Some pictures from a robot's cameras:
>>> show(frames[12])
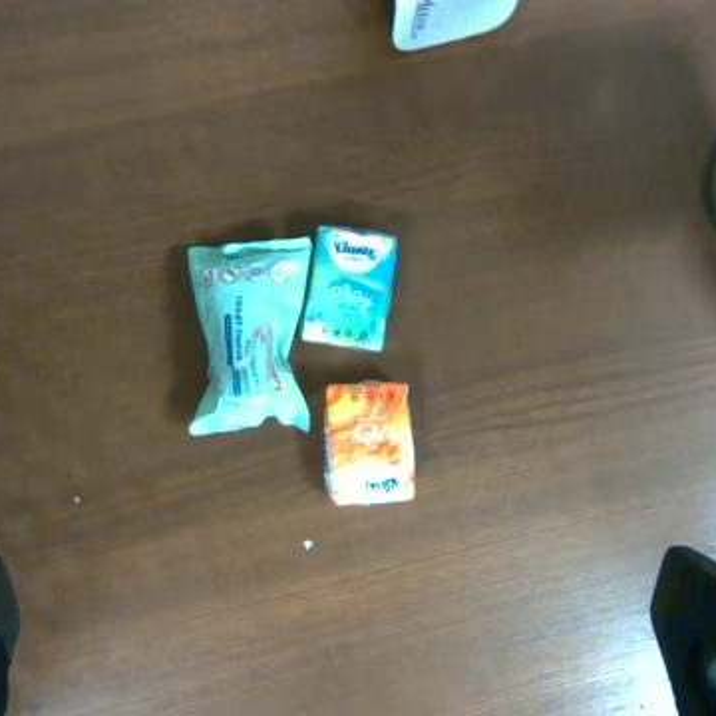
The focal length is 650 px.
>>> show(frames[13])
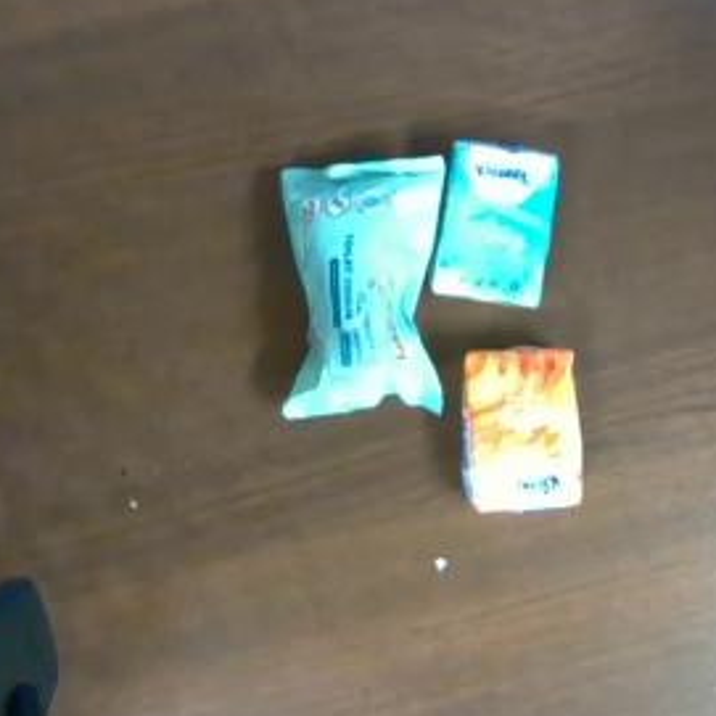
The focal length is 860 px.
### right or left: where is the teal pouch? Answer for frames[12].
Left.

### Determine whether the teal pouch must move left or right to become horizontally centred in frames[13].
Left.

